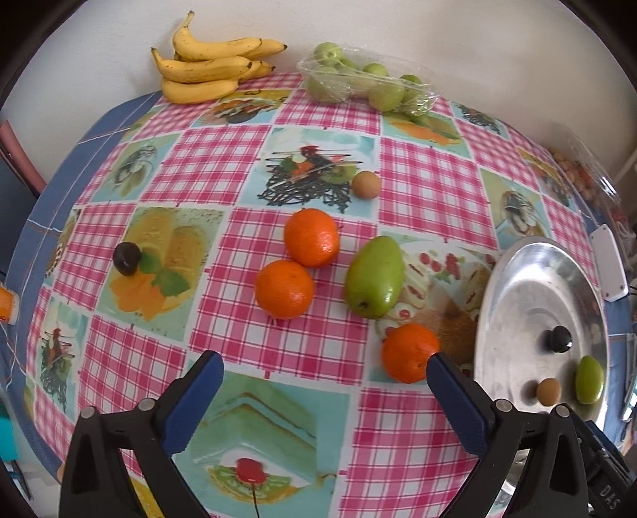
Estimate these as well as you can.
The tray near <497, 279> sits 14.2 cm from the camera.
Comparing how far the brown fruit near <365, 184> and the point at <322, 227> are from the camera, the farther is the brown fruit near <365, 184>.
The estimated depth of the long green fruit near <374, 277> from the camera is 14.1 cm.
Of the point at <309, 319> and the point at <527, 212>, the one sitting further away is the point at <527, 212>.
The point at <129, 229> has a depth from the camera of 18.9 cm.
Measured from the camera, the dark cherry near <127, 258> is 15.8 cm away.
